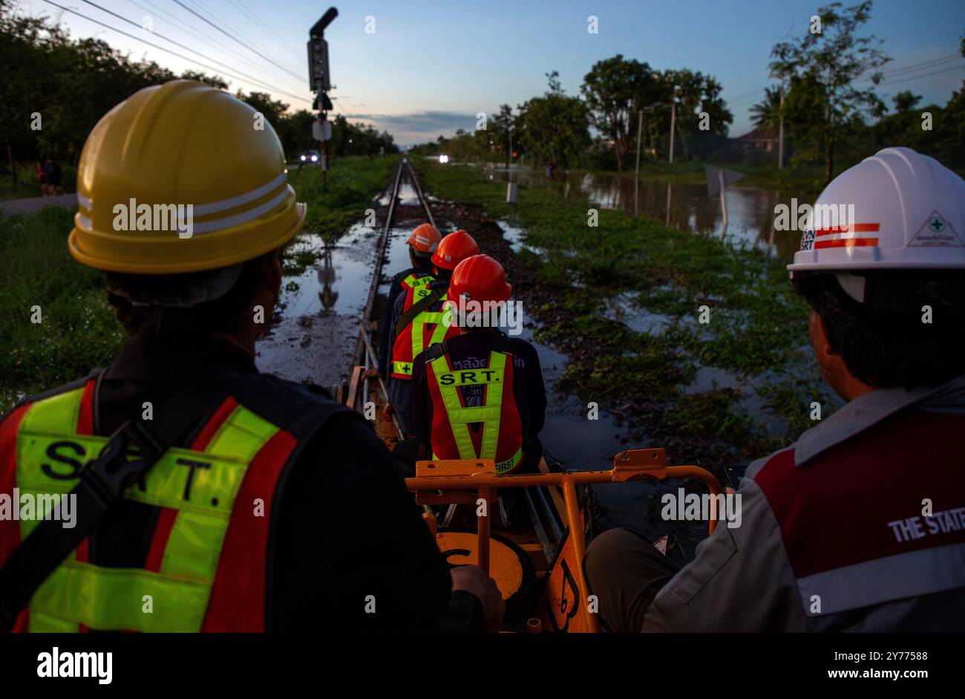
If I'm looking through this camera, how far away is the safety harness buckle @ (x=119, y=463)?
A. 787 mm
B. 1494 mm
A. 787 mm
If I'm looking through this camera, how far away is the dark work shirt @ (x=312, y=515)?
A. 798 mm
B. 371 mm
A. 798 mm
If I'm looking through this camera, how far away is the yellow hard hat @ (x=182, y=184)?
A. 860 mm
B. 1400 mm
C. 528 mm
A. 860 mm
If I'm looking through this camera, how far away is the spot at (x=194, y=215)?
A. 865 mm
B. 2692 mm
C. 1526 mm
A. 865 mm
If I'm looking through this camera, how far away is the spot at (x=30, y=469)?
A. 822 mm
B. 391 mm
A. 822 mm
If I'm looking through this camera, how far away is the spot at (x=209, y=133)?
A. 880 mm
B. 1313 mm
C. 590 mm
A. 880 mm
